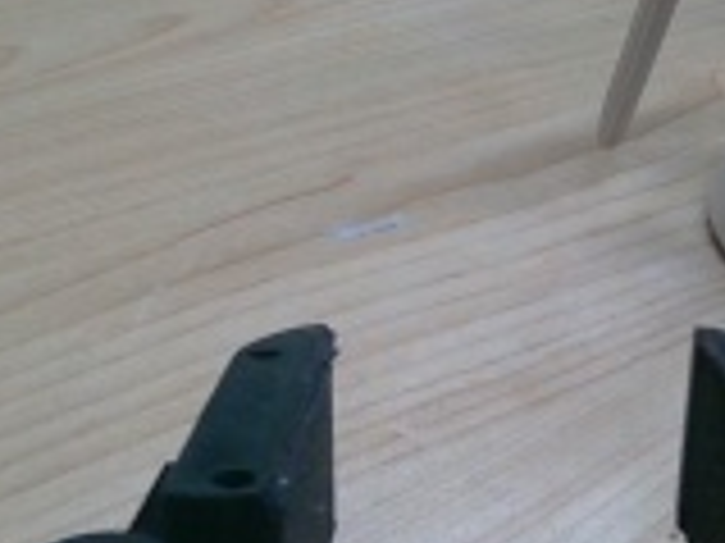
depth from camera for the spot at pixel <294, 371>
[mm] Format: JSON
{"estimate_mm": 93}
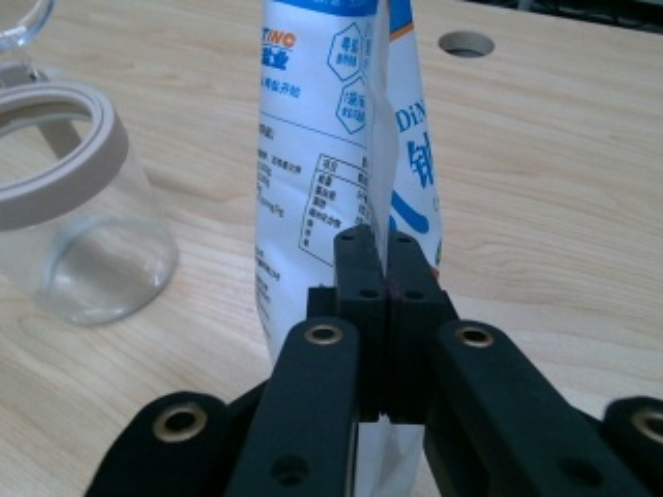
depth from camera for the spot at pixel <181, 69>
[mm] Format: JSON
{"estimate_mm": 391}
